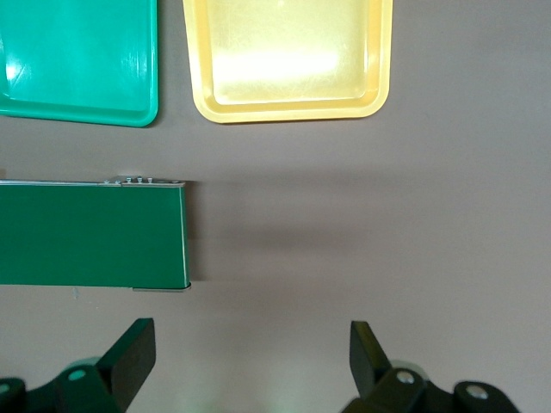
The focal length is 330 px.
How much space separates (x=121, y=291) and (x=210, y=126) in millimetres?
318

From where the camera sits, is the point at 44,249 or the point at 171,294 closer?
the point at 44,249

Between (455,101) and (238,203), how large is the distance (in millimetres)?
351

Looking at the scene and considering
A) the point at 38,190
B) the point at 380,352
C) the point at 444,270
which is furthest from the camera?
the point at 444,270

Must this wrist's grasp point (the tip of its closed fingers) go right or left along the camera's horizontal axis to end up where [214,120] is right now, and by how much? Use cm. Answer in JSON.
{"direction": "left", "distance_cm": 7.6}

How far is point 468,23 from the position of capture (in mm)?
445

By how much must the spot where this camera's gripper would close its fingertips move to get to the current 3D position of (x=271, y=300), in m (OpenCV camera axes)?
(0.001, 0.096, 0.397)

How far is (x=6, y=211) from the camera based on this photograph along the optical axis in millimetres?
451

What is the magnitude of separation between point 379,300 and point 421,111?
0.308m

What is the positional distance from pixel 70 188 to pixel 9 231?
0.112 m

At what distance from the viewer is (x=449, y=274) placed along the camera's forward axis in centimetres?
54.4

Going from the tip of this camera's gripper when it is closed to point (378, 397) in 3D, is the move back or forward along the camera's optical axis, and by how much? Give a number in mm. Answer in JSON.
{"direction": "back", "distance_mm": 69}

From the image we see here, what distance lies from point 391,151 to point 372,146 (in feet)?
0.096

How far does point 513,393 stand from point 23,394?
2.521 ft

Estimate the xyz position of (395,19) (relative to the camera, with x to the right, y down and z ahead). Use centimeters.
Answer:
(15.9, -25.4, 44.5)

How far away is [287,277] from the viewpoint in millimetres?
549

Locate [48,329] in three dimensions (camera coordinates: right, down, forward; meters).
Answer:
(-0.405, 0.216, 0.583)

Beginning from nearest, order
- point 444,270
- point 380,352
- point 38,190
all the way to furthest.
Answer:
1. point 380,352
2. point 38,190
3. point 444,270

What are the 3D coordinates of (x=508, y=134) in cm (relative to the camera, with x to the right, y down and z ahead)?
(33.8, -10.8, 48.3)

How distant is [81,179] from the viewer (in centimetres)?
51.1

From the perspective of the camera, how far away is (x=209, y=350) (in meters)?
0.589

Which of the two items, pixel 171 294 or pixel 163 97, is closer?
pixel 163 97

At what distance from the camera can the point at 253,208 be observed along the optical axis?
0.519 m

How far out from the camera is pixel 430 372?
59.4 cm

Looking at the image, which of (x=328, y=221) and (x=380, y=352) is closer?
(x=380, y=352)

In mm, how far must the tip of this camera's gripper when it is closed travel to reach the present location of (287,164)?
360

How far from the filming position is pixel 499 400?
0.305 ft
